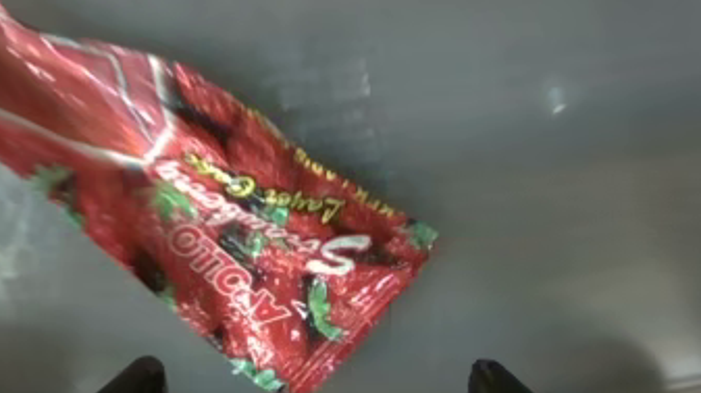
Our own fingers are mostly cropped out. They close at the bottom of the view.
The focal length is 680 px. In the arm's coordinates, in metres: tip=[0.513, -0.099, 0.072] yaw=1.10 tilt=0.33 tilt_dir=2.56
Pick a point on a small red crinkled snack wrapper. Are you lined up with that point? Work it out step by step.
Small red crinkled snack wrapper: pixel (273, 252)
Going straight down, the gripper lands at: (306, 275)
Error right in the picture ≈ -0.007 m
Error up in the picture ≈ 0.004 m
Picture right, in the arm's axes = (cos(yaw), sin(yaw)) = (cos(1.10), sin(1.10)) = (0.454, 0.891)
Picture up, in the arm's axes = (-sin(yaw), cos(yaw)) = (-0.891, 0.454)
Move = error right * picture right + error up * picture up = -0.007 * (0.454, 0.891) + 0.004 * (-0.891, 0.454) = (-0.007, -0.004) m
Goal = tip + move = (0.513, -0.099) + (-0.007, -0.004) = (0.506, -0.103) m
Length of the move = sqrt((-0.007)^2 + (-0.004)^2) = 0.008 m
Lined up (within 0.02 m)? 0.008 < 0.02, so yes
